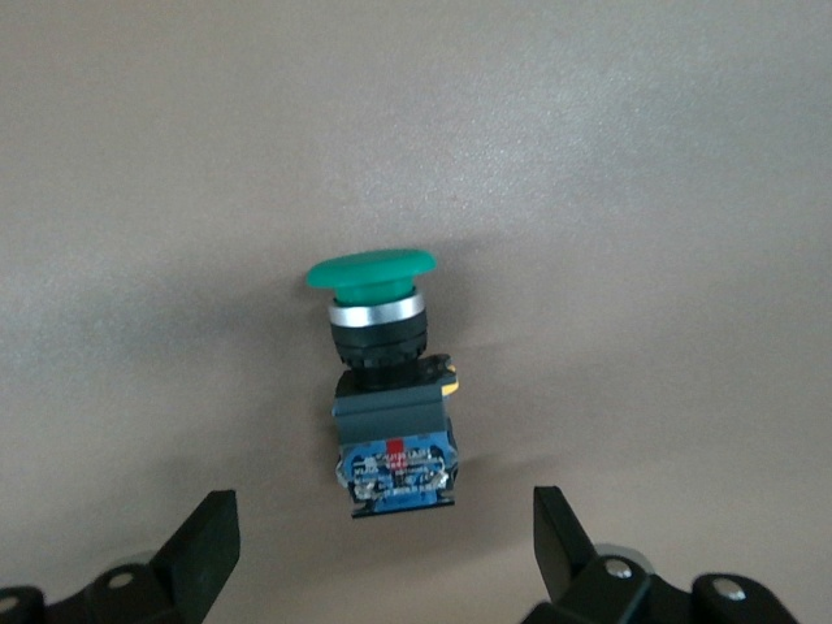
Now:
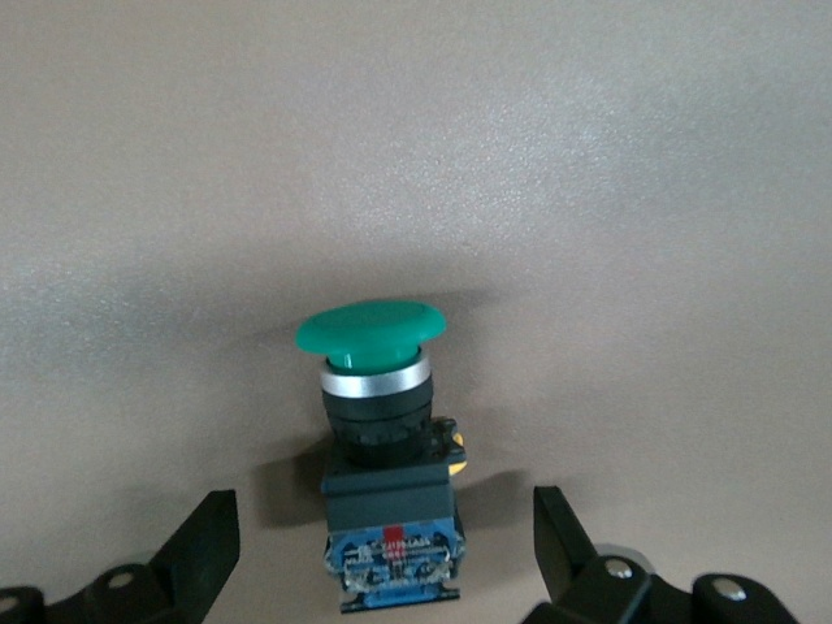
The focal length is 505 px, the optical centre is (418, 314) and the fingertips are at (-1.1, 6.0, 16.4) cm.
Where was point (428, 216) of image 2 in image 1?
[421, 174]
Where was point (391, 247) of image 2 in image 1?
[389, 203]
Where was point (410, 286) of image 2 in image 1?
[406, 237]
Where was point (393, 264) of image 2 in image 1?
[390, 218]
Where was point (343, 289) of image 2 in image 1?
[347, 241]
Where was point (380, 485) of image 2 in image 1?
[382, 404]
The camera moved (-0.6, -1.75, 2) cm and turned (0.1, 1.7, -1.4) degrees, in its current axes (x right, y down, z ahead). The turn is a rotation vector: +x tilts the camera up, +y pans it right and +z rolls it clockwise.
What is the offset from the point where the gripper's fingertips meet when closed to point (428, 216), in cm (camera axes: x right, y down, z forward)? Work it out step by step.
Same point in image 1: (421, 174)
Lens distortion: small
With the camera's turn undone = (421, 174) rotated by (-0.1, -1.7, 1.4) degrees = (409, 175)
Disparity in y = 175 − 216 = -41 px
Pixels from centre = 175 − 314 = -139 px
Depth = (focal length × move down − pixels from centre × move ahead) ÷ disparity = (505 × (-1.75) − (-139) × 2) ÷ (-41) = (-883.75 − (-278)) ÷ (-41) = -605.75 ÷ (-41) = 14.8 cm
Right of the camera = (x − centre x) × depth ÷ focal length = (428 − 418) × 14.8 ÷ 505 = 0.3 cm
Down from the camera = (y − centre y) × depth ÷ focal length = (216 − 314) × 14.8 ÷ 505 = -2.9 cm
Offset = (right, down, depth) − fingertips = (0.3, -2.9, 14.8) − (-1.1, 6.0, 16.4) = (1.4, -8.9, -1.6) cm
Between the fingers? no
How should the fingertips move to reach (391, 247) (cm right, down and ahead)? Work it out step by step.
Same point in image 1: (389, 203)
Lens distortion: small
With the camera's turn undone = (389, 203) rotated by (-0.1, -1.7, 1.4) degrees = (377, 203)
Disparity in y = 203 − 247 = -44 px
Pixels from centre = 203 − 314 = -111 px
Depth = (focal length × move down − pixels from centre × move ahead) ÷ disparity = (505 × (-1.75) − (-111) × 2) ÷ (-44) = (-883.75 − (-222)) ÷ (-44) = -661.75 ÷ (-44) = 15.0 cm
Right of the camera = (x − centre x) × depth ÷ focal length = (391 − 418) × 15.0 ÷ 505 = -0.8 cm
Down from the camera = (y − centre y) × depth ÷ focal length = (247 − 314) × 15.0 ÷ 505 = -2.0 cm
Offset = (right, down, depth) − fingertips = (-0.8, -2.0, 15.0) − (-1.1, 6.0, 16.4) = (0.3, -8.0, -1.4) cm
Between the fingers? no
